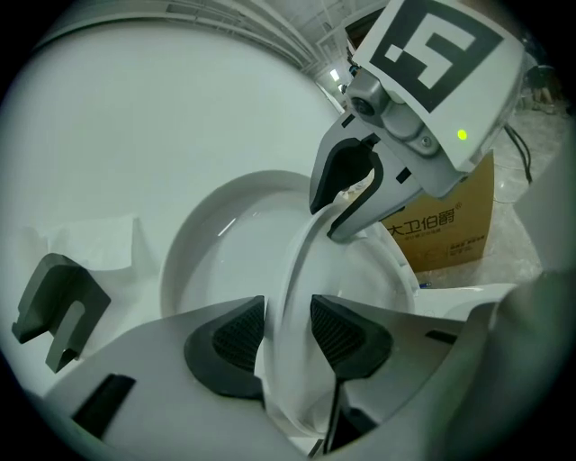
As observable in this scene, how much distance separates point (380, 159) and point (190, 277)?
0.596 ft

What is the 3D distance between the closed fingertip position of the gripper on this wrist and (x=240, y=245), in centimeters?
8.0

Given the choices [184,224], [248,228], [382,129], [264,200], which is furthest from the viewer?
[264,200]

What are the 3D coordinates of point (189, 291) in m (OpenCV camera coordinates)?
(-0.088, 0.055, 0.099)

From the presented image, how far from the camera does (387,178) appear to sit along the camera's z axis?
0.080m

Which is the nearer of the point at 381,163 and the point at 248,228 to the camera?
the point at 381,163

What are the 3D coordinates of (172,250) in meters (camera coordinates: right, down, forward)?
(-0.090, 0.016, 0.086)

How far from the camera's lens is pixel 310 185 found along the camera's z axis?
0.491ft

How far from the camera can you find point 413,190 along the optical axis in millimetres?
68

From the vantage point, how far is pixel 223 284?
122mm

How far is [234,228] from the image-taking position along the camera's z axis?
0.148 metres

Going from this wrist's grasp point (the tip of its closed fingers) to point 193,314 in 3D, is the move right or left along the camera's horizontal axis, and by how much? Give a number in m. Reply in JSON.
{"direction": "left", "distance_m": 0.054}

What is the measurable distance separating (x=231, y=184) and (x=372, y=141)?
0.453 feet

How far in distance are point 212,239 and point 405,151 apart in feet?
0.577

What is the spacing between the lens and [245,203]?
161 mm

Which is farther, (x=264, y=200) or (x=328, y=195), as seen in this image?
(x=264, y=200)

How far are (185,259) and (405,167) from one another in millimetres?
182

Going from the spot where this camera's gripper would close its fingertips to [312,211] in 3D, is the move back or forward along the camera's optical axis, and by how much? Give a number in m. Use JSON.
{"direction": "forward", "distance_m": 0.044}

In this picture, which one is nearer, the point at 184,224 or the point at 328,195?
the point at 184,224

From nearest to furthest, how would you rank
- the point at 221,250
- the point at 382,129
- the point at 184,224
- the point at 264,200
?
the point at 382,129, the point at 184,224, the point at 221,250, the point at 264,200

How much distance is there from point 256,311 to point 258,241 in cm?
9.3

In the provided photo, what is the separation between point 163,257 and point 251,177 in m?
0.198

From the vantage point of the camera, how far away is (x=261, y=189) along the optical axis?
0.178 metres

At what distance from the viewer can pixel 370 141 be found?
0.087 m

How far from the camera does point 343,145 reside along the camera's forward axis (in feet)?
0.341

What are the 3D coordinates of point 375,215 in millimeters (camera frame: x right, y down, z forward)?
(67, -11, 94)

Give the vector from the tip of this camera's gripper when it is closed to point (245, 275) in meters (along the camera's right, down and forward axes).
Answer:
(-0.055, -0.004, 0.029)
